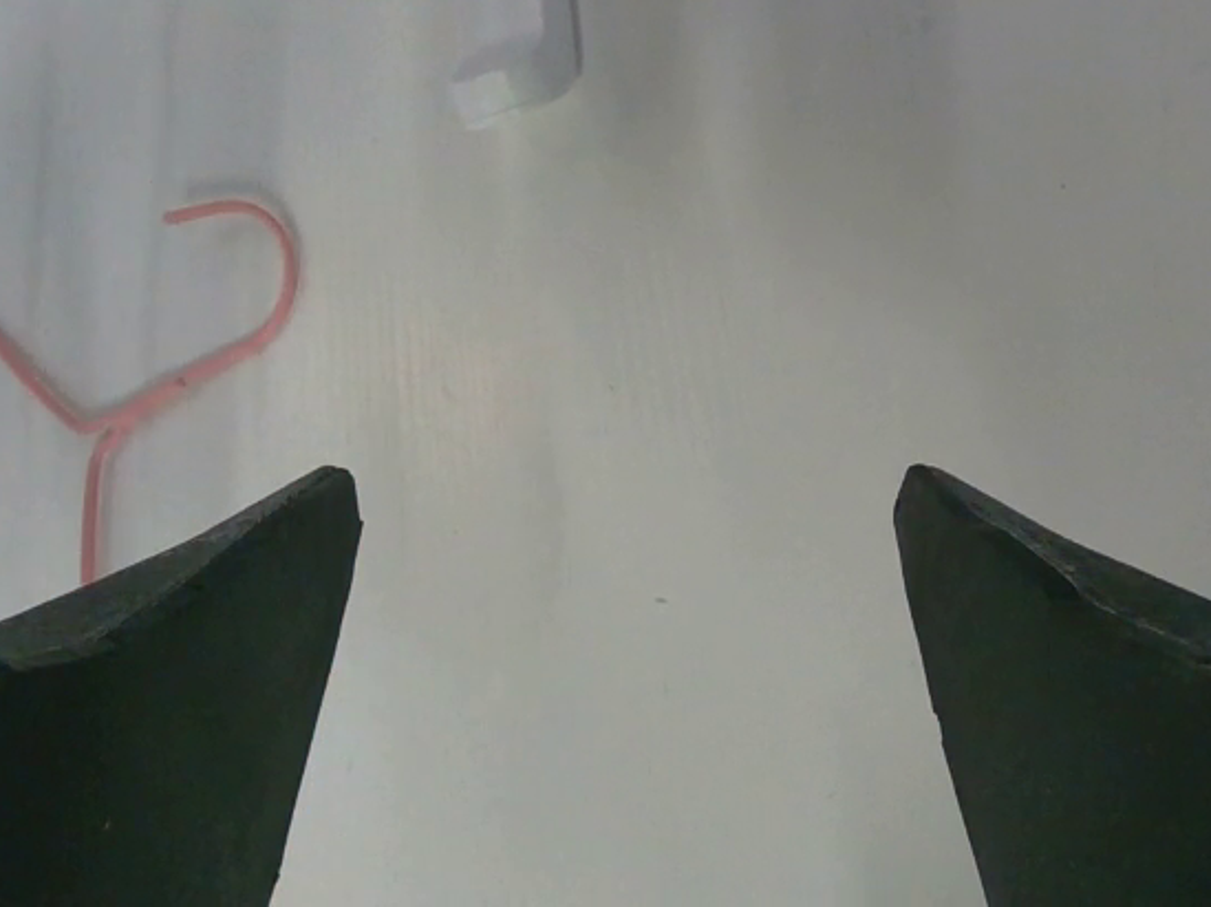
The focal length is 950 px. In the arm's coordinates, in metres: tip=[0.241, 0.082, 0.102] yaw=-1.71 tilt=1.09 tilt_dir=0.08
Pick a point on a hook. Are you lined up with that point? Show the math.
Hook: at (111, 422)
Spot straight below the gripper: (780, 499)
Gap right in the image: about -0.240 m
Gap up in the image: about 0.029 m
Image right, in the arm's axes = (cos(yaw), sin(yaw)) = (cos(-1.71), sin(-1.71)) = (-0.139, -0.990)
Image up, in the arm's axes = (-sin(yaw), cos(yaw)) = (0.990, -0.139)
Move = gap right * image right + gap up * image up = -0.240 * (-0.139, -0.990) + 0.029 * (0.990, -0.139) = (0.062, 0.234) m
Goal = tip + move = (0.241, 0.082) + (0.062, 0.234) = (0.303, 0.316) m
Length of the move = sqrt(0.062^2 + 0.234^2) = 0.242 m
Lined up (within 0.02 m)? 0.242 >= 0.02, so no
